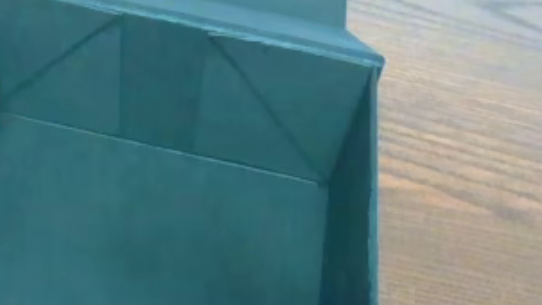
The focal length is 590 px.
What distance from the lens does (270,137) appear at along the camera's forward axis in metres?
0.302

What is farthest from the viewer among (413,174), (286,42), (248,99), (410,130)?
(410,130)

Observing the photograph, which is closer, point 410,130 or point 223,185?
point 223,185

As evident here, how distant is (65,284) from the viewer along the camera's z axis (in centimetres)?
24.6

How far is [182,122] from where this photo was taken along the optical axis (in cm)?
30.2

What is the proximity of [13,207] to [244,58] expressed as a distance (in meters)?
0.132

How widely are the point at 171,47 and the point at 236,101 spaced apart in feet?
0.135

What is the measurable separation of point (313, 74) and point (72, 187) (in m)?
0.131

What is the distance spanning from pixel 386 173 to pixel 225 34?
0.131m

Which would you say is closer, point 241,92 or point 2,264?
point 2,264

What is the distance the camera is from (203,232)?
0.925 ft

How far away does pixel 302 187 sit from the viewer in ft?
1.041

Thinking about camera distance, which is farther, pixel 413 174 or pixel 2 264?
pixel 413 174

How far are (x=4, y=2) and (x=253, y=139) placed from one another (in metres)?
0.137

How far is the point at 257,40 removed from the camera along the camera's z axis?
266 mm

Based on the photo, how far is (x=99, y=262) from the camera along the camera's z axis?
10.15 inches

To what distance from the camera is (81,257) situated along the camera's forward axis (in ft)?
0.845

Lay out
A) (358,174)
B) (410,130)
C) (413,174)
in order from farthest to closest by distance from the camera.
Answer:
(410,130) → (413,174) → (358,174)

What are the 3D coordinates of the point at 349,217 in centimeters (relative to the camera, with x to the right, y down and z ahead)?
(3.1, 2.7, 23.9)

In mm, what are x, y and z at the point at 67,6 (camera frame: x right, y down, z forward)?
(-94, -67, 264)

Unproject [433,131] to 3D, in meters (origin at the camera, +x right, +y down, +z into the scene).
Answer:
(0.099, -0.012, 0.376)

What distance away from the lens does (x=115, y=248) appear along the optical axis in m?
0.265
